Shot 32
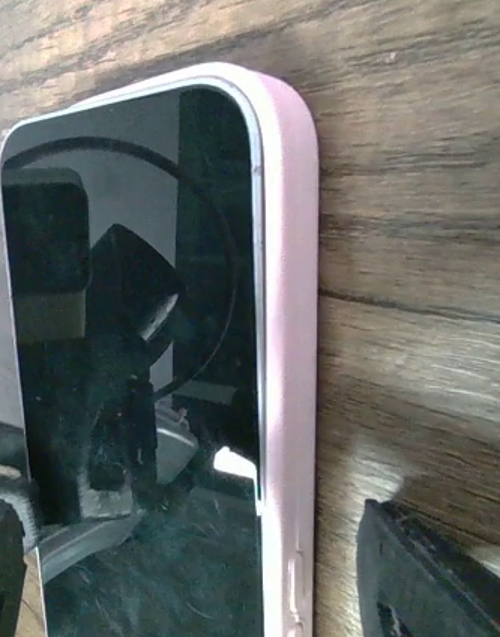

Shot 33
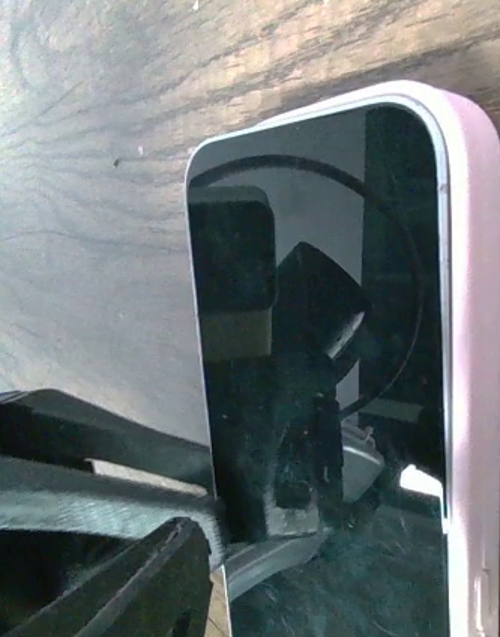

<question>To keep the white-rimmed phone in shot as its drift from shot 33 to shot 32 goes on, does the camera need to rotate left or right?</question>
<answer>left</answer>
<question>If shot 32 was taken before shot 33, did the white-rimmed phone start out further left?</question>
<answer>yes</answer>
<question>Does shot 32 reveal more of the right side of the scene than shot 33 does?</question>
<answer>yes</answer>
